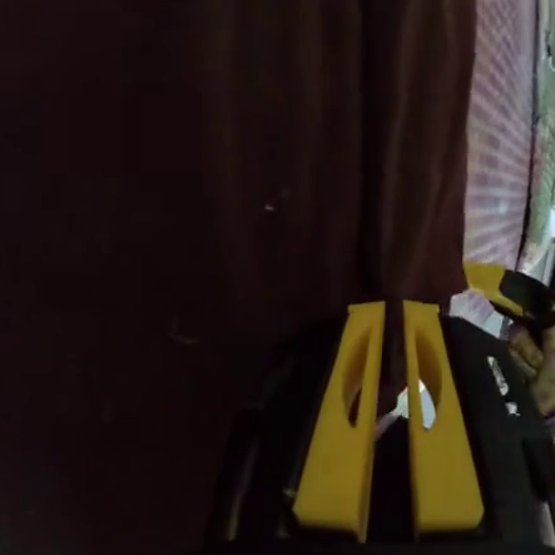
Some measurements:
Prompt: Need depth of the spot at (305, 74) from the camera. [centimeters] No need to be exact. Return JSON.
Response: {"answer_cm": 14}

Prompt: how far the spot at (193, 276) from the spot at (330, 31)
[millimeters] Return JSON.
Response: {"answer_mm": 122}

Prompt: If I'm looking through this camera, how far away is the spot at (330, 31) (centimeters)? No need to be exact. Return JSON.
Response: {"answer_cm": 14}

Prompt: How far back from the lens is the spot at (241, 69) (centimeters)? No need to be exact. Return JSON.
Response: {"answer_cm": 12}

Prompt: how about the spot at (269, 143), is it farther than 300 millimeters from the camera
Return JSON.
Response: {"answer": false}

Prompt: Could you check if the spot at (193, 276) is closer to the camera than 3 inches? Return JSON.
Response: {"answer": false}

